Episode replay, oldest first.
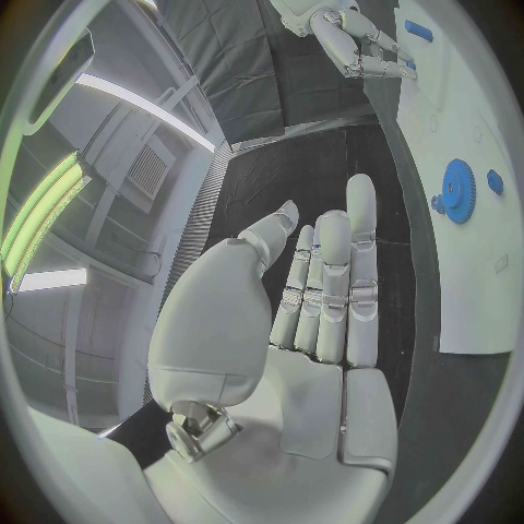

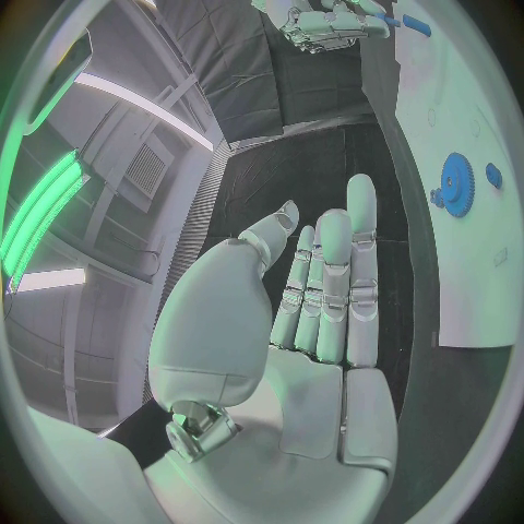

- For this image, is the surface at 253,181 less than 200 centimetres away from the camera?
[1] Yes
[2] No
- [1] Yes
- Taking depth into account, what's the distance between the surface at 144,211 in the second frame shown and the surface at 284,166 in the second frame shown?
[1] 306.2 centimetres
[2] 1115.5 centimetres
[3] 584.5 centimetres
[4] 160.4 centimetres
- [4] 160.4 centimetres
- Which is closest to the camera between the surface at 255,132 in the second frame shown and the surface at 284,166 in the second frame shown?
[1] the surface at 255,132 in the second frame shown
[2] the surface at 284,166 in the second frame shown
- [2] the surface at 284,166 in the second frame shown
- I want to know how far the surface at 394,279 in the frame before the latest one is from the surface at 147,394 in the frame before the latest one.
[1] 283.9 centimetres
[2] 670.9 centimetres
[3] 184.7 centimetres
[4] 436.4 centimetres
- [3] 184.7 centimetres
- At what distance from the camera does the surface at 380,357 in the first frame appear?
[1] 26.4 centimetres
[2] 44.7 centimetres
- [2] 44.7 centimetres
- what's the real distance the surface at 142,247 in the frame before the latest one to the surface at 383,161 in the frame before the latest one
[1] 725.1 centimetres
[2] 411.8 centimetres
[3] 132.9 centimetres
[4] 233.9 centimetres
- [4] 233.9 centimetres
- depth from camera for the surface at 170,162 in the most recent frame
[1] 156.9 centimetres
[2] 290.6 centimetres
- [1] 156.9 centimetres
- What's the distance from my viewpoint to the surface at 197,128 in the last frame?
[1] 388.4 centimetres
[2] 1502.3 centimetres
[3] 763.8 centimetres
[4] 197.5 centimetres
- [4] 197.5 centimetres
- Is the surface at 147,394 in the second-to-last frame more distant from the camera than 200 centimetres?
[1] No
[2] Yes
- [1] No
